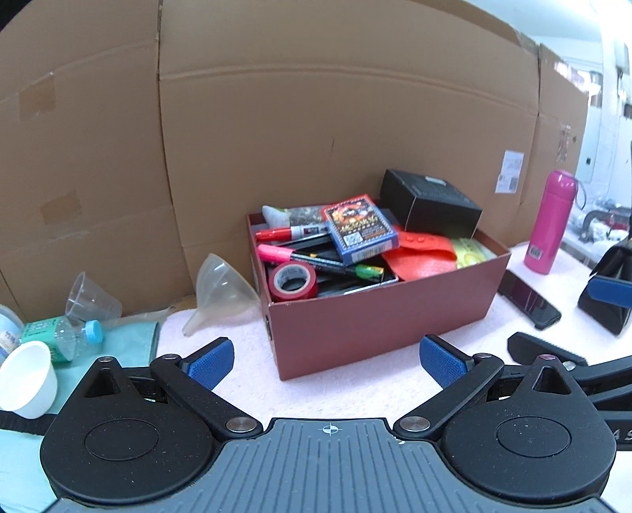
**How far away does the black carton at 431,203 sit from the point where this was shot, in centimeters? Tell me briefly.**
Roughly 30.7 centimeters from the viewpoint.

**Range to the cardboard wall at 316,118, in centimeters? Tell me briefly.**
I'd estimate 32.6 centimeters.

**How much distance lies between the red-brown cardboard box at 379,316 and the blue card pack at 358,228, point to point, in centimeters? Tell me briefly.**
Straight line: 9.4 centimeters.

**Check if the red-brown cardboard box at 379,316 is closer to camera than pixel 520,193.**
yep

